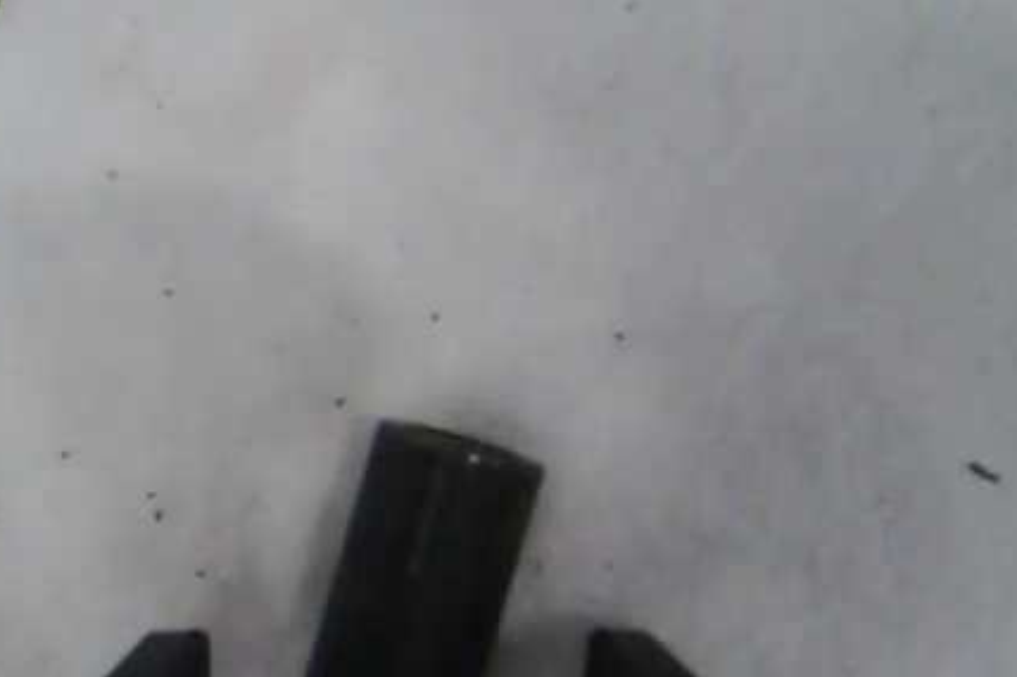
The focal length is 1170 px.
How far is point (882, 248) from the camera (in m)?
0.117
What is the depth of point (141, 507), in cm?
13.1
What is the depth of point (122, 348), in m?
0.131
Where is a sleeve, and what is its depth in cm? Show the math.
Position in the image: (414, 602)
Endpoints: (333, 583), (497, 631)
Apparent size = sqrt((497 - 333)**2 + (631 - 583)**2) = 171 px
Actual size ~ 1.7 cm
Depth = focal length * actual size / apparent size = 1170 * 1.7 / 171 = 11.6 cm
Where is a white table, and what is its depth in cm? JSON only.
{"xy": [766, 167], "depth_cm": 11.9}
